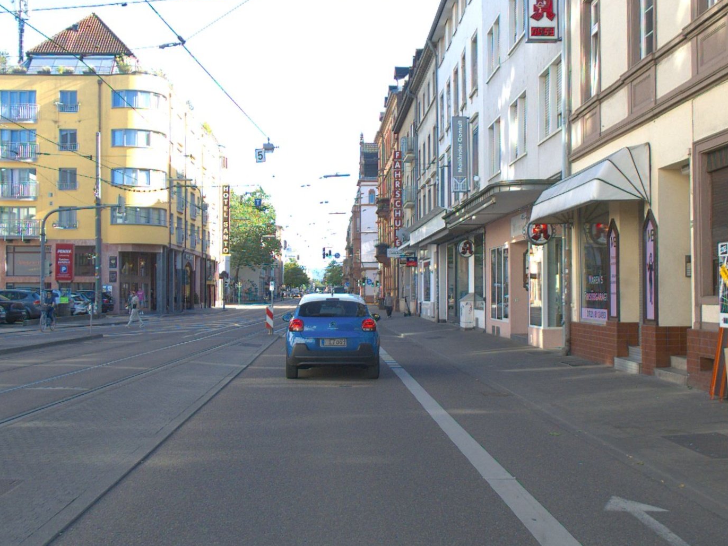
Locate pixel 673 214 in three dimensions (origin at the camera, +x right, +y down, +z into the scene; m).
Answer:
(4.86, -0.88, 13.52)

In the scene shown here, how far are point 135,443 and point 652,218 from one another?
30.9 ft

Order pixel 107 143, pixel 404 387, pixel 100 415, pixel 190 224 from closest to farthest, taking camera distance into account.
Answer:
1. pixel 100 415
2. pixel 404 387
3. pixel 107 143
4. pixel 190 224

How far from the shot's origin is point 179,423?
1004cm

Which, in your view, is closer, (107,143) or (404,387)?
(404,387)

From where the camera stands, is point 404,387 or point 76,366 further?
point 76,366

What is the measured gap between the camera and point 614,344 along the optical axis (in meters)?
16.1

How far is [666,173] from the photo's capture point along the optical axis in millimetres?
14005

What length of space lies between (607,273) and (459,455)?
939 centimetres

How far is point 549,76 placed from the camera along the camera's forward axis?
21027 mm

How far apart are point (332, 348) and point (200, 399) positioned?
3.02 m

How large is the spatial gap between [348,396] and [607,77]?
827cm

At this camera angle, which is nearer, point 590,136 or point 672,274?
point 672,274

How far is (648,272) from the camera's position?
14.4m

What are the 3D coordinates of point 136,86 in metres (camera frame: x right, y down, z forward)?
(-16.76, -13.12, 63.01)

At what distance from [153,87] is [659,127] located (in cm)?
5476

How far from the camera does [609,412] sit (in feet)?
35.7

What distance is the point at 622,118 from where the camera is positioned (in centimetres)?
1580

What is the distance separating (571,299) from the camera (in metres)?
18.9

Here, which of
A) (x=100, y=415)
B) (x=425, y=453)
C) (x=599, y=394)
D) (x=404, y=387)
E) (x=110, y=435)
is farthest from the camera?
(x=404, y=387)

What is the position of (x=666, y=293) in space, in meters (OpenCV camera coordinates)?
(4.91, 0.32, 13.97)

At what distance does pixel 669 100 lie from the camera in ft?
43.6

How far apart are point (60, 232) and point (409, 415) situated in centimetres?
5703
